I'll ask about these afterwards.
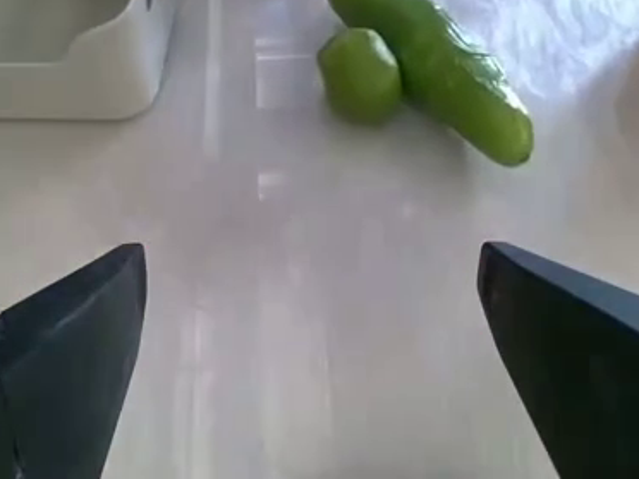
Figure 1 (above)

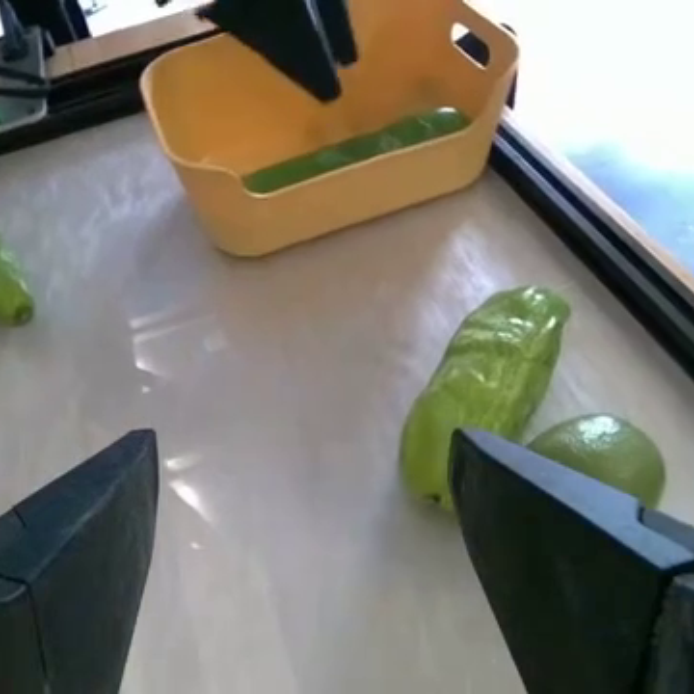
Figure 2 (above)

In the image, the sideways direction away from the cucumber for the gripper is left.
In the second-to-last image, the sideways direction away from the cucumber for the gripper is left.
